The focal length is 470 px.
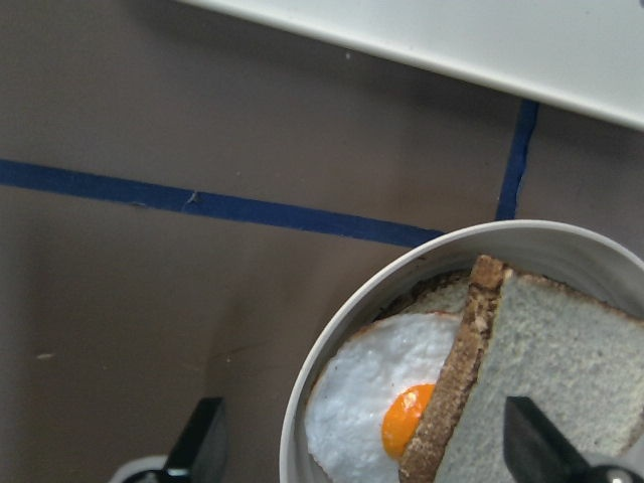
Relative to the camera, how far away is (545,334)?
18.1cm

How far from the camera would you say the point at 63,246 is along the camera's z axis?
0.19m

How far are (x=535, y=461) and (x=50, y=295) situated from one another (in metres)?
0.18

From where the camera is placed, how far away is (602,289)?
0.21 meters

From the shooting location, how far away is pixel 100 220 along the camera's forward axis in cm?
18.8

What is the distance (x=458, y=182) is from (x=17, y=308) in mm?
193

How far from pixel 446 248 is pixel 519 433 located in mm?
75

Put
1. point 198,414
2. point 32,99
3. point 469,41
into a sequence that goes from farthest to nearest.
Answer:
1. point 469,41
2. point 32,99
3. point 198,414

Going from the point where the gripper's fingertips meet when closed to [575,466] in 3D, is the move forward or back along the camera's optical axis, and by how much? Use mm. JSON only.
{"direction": "back", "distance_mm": 51}

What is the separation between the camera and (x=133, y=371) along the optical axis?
20.0cm

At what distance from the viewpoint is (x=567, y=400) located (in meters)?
0.19

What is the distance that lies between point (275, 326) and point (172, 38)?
0.12 m

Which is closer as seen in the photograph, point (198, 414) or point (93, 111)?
point (198, 414)

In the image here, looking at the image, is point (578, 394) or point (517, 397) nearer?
point (517, 397)

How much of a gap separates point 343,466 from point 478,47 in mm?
185

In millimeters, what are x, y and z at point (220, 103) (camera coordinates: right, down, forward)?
(-42, -56, 188)

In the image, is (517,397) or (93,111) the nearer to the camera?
(517,397)

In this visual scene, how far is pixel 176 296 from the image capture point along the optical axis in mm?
198

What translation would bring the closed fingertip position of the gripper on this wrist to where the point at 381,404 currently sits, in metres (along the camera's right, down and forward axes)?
(0.011, 0.008, 0.030)

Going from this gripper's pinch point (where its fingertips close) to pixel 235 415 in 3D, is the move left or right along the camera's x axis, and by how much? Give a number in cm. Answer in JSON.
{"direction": "left", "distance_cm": 5.3}

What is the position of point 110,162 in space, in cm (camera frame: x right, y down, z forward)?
(-8.5, -3.2, 18.5)

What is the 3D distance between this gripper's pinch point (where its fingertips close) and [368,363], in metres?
0.03

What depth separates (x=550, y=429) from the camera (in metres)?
0.12

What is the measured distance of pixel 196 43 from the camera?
18.2 centimetres

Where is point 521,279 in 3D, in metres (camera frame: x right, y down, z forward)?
(0.072, 0.013, 0.170)

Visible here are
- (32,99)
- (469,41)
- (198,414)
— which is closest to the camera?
(198,414)

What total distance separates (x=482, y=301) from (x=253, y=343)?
9.9 cm
